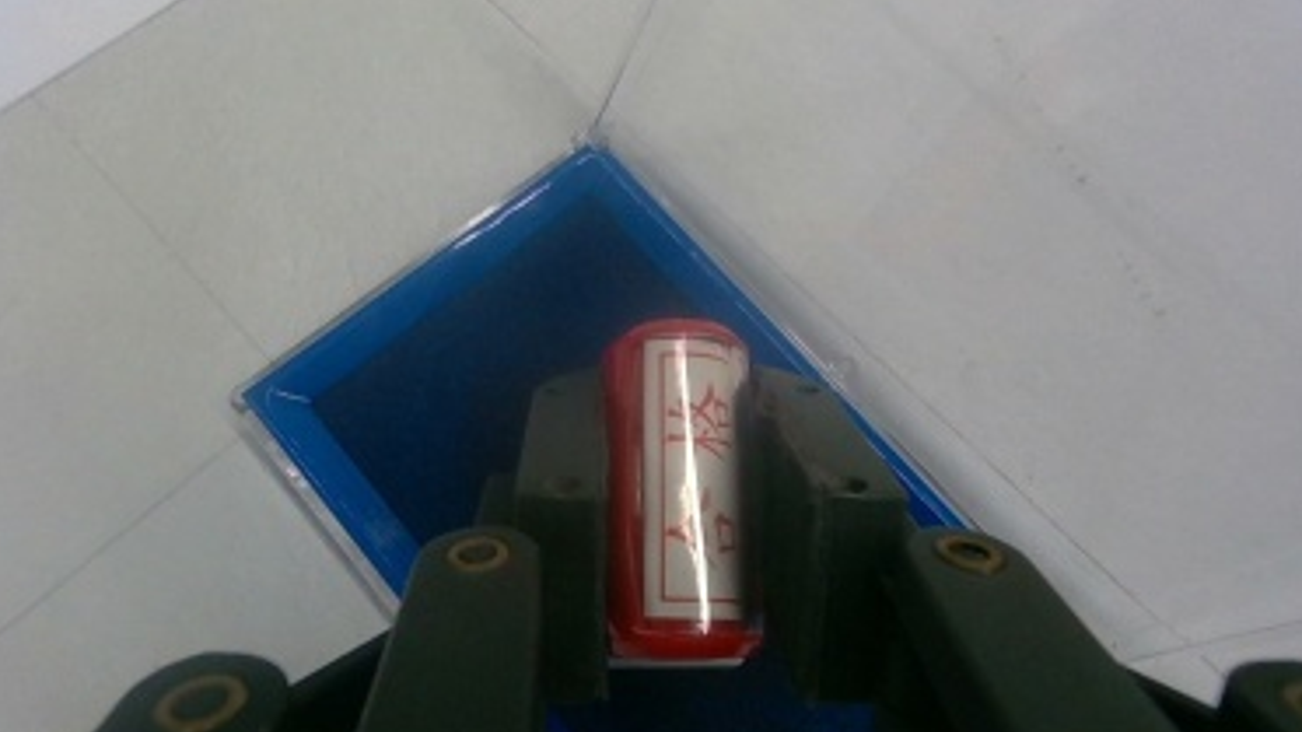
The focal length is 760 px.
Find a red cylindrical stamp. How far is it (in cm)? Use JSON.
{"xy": [677, 362], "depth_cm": 9.4}
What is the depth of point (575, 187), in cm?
14.8
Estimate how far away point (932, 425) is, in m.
0.159
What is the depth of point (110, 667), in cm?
13.5
